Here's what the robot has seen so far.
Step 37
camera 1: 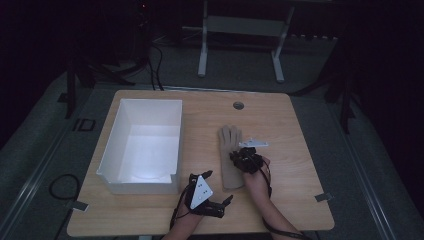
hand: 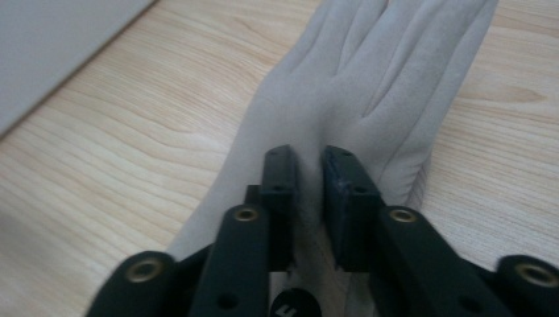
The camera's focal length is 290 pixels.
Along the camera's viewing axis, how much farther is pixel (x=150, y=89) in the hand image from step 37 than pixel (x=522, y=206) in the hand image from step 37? Depth difference is 0.058 m.
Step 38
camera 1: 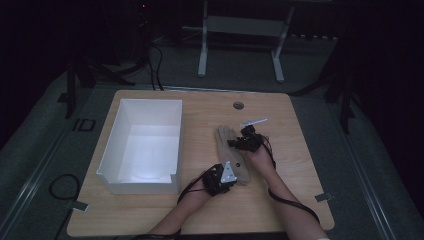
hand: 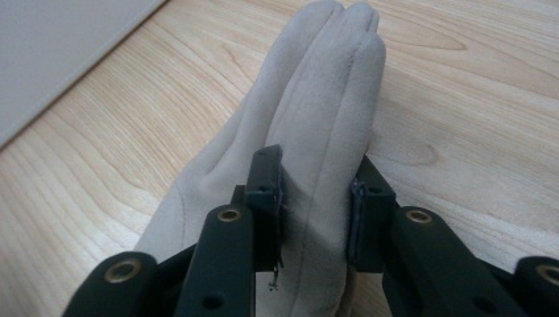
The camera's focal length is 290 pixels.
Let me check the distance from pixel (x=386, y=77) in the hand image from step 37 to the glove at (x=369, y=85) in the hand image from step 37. Close to 0.006 m.
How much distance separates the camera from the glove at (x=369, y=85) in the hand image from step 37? The camera is 0.108 m from the glove at (x=369, y=85) in the hand image from step 37.
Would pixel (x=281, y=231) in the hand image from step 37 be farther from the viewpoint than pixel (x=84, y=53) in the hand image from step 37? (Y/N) N
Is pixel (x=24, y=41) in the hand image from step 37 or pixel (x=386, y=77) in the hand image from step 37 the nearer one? pixel (x=386, y=77) in the hand image from step 37
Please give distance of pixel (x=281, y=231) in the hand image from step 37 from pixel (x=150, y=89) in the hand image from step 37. About 0.145 m apart.
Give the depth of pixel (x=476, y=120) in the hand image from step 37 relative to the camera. That's 0.143 m.
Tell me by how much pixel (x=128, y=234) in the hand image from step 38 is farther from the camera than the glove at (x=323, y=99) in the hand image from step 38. The gap is 0.050 m.
